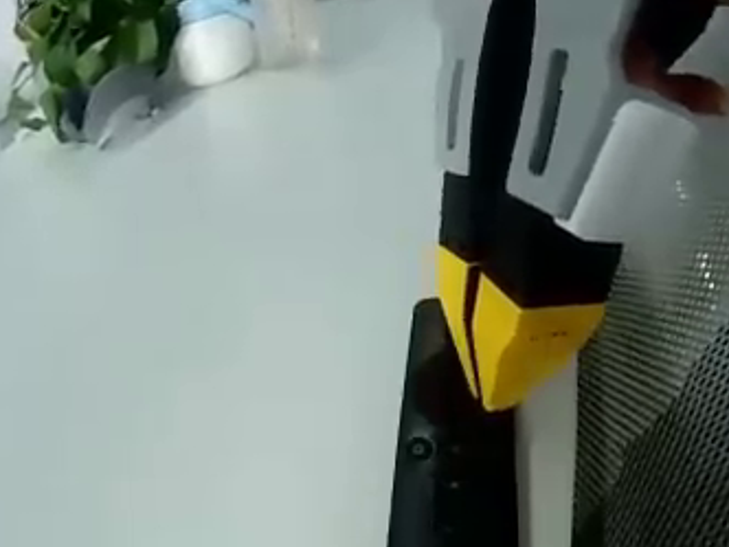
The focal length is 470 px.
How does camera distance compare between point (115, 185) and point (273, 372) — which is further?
point (115, 185)

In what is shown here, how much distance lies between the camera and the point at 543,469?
0.14 metres

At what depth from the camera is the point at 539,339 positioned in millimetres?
110

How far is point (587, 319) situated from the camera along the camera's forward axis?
0.11m

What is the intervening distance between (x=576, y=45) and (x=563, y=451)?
4.99 inches

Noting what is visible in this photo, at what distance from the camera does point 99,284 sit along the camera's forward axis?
10.66 inches

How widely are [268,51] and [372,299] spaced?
1.585 feet

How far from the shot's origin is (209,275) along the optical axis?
0.25m

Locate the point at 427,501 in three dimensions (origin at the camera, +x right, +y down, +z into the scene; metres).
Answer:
(0.016, 0.064, 0.119)

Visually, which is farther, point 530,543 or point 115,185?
point 115,185

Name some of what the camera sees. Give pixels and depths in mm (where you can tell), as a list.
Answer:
- white bench (124, 400): 194 mm
- plant (113, 16)

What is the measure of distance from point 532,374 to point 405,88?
1.226 feet

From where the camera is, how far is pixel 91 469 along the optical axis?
16.9cm

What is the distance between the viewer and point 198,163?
0.37m

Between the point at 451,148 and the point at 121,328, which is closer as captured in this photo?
the point at 451,148

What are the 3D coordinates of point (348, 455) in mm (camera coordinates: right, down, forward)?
(-7, 64, 157)

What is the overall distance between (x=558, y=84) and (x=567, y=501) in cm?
12.2

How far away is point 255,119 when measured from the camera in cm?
42.6
